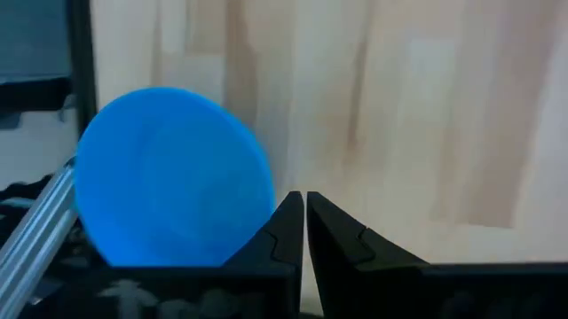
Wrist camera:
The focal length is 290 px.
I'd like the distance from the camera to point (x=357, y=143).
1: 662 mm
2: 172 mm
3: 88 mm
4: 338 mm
2
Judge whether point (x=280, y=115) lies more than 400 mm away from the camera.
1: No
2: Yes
1
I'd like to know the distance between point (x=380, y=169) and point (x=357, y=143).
21 mm
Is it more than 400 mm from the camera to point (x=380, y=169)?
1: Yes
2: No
2
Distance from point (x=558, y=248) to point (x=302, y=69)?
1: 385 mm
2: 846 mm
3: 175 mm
3
